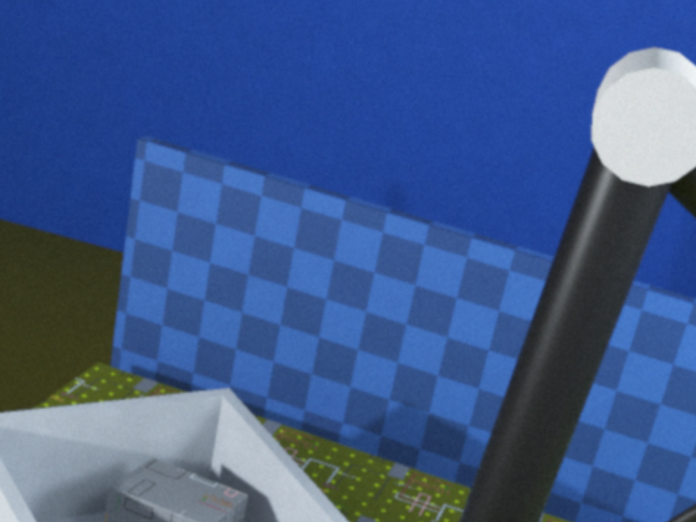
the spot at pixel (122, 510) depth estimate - 1.1 meters
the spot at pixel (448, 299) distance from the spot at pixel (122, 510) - 0.5 meters
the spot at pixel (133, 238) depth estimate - 1.5 meters
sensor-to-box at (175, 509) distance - 1.1 meters
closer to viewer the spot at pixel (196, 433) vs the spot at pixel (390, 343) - the spot at pixel (196, 433)
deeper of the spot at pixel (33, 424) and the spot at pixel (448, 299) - the spot at pixel (448, 299)
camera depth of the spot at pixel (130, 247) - 1.5 meters
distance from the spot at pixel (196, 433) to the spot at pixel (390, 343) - 0.3 meters
